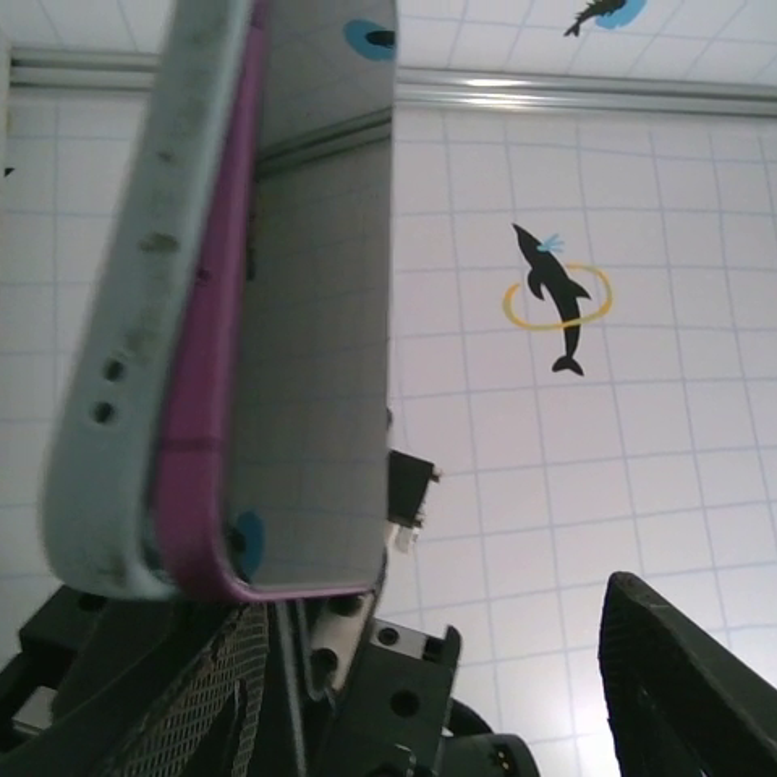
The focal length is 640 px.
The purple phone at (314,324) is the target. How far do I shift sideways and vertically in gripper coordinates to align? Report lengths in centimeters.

left by 1.5 cm, up by 4.4 cm

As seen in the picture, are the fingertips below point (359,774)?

no

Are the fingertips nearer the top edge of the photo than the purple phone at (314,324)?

no

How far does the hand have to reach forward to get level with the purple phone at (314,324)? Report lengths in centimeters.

approx. 0.6 cm

